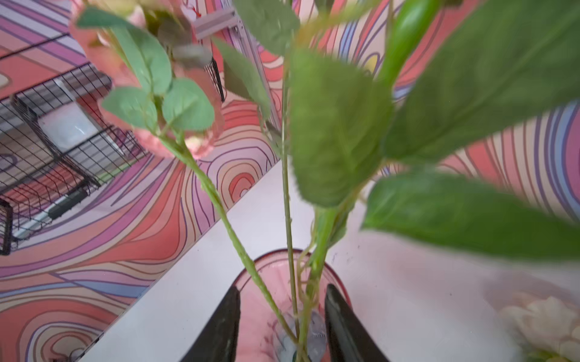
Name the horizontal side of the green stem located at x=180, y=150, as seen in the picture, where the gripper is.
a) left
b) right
b

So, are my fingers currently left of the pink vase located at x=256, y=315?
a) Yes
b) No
b

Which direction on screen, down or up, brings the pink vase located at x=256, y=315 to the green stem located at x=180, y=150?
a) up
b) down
a

